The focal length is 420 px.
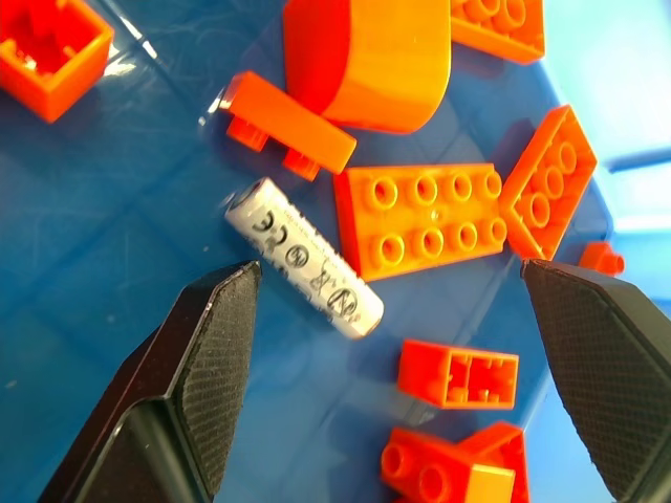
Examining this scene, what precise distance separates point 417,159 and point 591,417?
9.5cm

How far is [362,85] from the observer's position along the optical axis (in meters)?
0.100

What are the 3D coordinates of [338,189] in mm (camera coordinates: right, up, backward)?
(2, 19, -128)

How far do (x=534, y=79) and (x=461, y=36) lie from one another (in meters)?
0.056

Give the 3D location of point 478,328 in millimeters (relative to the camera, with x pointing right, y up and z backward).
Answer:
(59, -31, -164)

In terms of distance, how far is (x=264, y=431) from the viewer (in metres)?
0.118

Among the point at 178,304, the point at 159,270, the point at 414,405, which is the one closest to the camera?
the point at 178,304

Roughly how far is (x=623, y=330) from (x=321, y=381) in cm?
8.4

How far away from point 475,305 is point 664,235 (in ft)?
0.376

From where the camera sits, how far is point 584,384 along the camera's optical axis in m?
0.078

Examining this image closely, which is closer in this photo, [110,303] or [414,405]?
[110,303]

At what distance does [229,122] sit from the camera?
0.114m

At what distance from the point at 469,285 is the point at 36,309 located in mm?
139

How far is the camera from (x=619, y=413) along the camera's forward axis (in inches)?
2.68

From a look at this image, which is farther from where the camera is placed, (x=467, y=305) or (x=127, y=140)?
(x=467, y=305)

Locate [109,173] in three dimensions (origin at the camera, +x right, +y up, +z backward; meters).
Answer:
(-0.053, 0.019, -0.098)

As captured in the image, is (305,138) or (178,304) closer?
(178,304)

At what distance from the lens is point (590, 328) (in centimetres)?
7.6

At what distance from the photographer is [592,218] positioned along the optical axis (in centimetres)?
20.5

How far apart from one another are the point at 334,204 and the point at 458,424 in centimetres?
9.6

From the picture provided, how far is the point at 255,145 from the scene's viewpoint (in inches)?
4.34

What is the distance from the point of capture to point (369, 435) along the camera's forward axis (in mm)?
136

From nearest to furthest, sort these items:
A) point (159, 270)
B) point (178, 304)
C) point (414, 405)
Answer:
point (178, 304), point (159, 270), point (414, 405)
